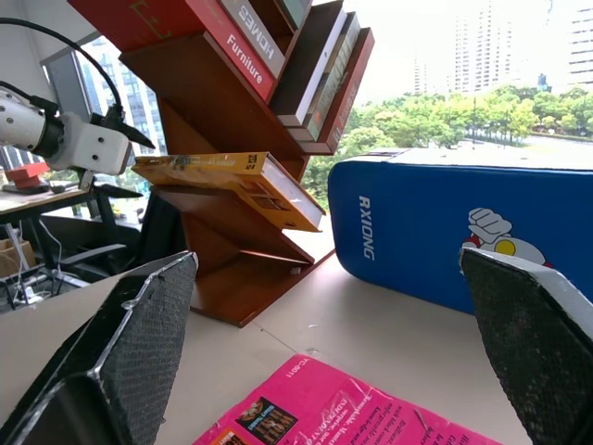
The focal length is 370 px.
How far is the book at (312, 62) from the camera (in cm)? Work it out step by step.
Physical size ≈ 5.2 cm
Opposite edges: (292, 54), (325, 68)
Apparent size = √((325 − 292)² + (68 − 54)²) = 36 px
Distance = focal length × physical size ÷ apparent size = 370 × 5.2 ÷ 36 = 53.4 cm
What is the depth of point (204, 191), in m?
0.448
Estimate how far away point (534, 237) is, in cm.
30.7
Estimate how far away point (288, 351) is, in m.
0.371
